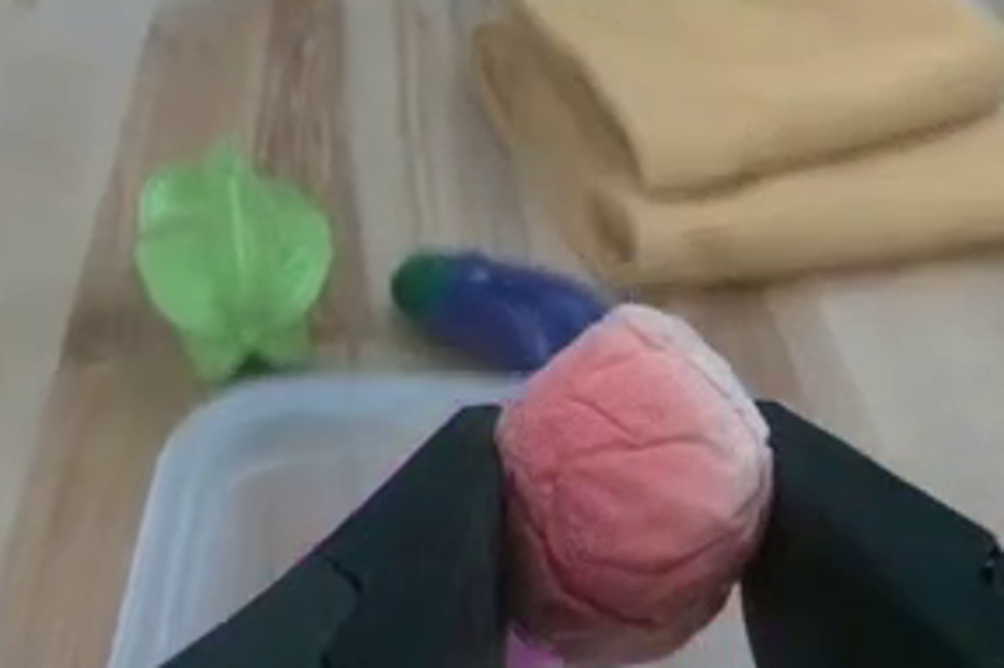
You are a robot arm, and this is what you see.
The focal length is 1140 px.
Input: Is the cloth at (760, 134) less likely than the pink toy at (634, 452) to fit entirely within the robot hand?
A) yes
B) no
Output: A
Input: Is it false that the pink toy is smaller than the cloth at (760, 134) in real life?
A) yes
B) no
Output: B
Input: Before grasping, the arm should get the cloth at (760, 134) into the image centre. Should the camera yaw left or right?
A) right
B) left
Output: A
